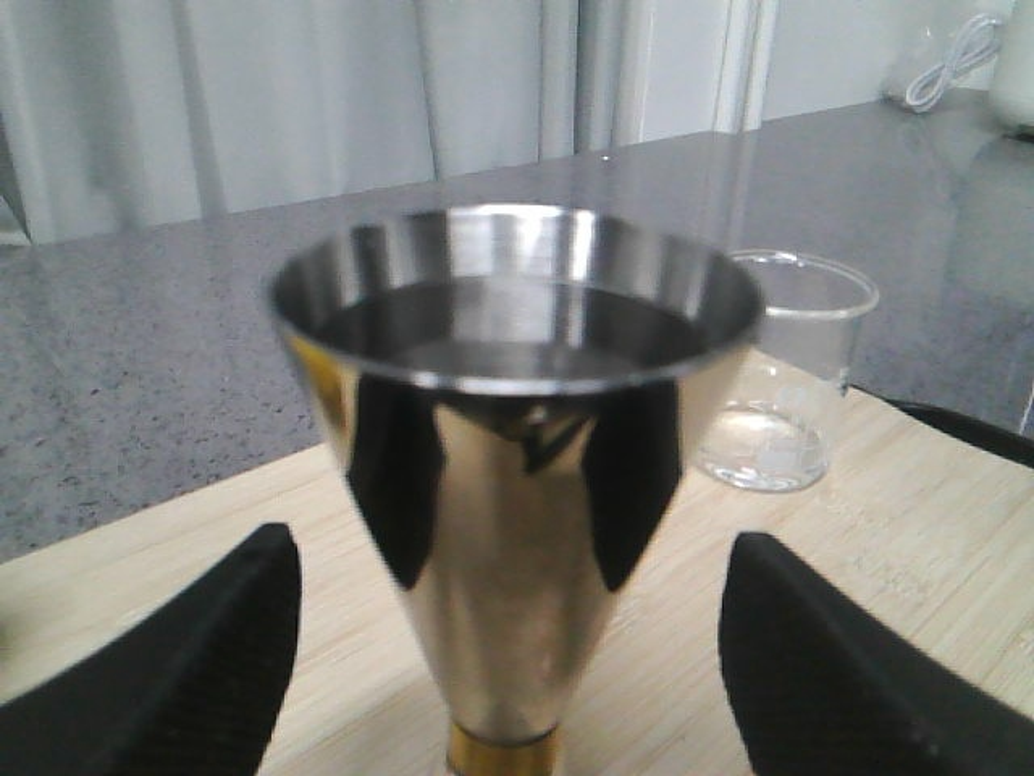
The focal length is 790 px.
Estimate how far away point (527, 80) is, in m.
0.677
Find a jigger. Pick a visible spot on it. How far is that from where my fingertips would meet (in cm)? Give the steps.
Where the fingertips would meet: pixel (515, 581), depth ~ 11.6 cm
Jigger: pixel (519, 367), depth ~ 9.4 cm
Ahead = object depth - fingertip depth = 9.4 - 11.6 = -2.2 cm
Right of the fingertips ~ 0.1 cm
Down from the fingertips ~ -3.2 cm
Straight-line distance = sqrt(ahead**2 + right**2 + down**2) = sqrt((-2.2)**2 + 0.1**2 + (-3.2)**2) = 3.9 cm
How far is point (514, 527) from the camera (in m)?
0.070
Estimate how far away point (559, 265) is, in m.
0.100
